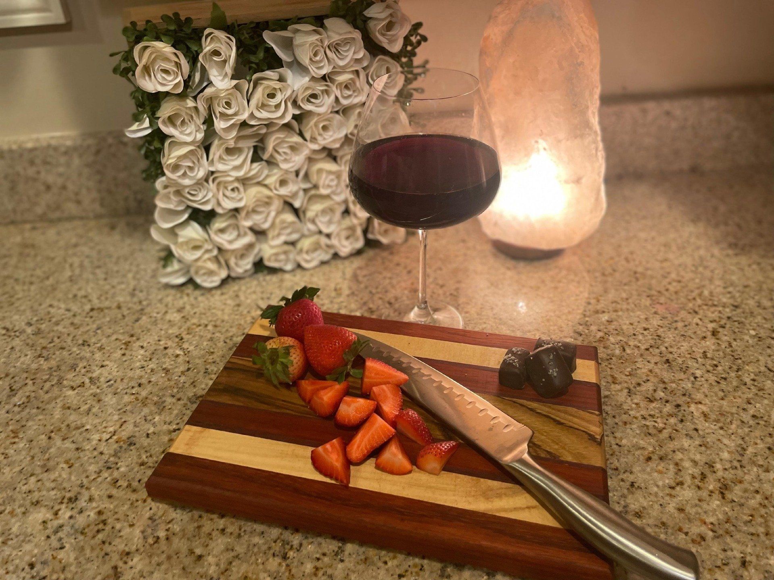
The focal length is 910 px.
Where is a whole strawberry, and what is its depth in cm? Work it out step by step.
Location: (331, 350)
Edges: (306, 327), (361, 375)
Apparent size = sqrt((361 - 306)**2 + (375 - 327)**2) = 73 px
Physical size ~ 4.7 cm
Distance from the camera = focal length * physical size / apparent size = 910 * 4.7 / 73 = 58.6 cm
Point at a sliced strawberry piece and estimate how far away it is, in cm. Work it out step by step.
Location: (368, 438)
Edges: (349, 459), (384, 421)
Apparent size = sqrt((384 - 349)**2 + (459 - 421)**2) = 52 px
Physical size ~ 3.0 cm
Distance from the camera = focal length * physical size / apparent size = 910 * 3.0 / 52 = 52.5 cm
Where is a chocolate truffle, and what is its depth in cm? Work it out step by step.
Location: (548, 372)
Edges: (538, 349), (559, 396)
Apparent size = sqrt((559 - 538)**2 + (396 - 349)**2) = 51 px
Physical size ~ 3.2 cm
Distance from the camera = focal length * physical size / apparent size = 910 * 3.2 / 51 = 57.1 cm
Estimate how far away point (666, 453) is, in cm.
55.7
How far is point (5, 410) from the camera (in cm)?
61.2
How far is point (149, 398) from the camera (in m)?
0.616
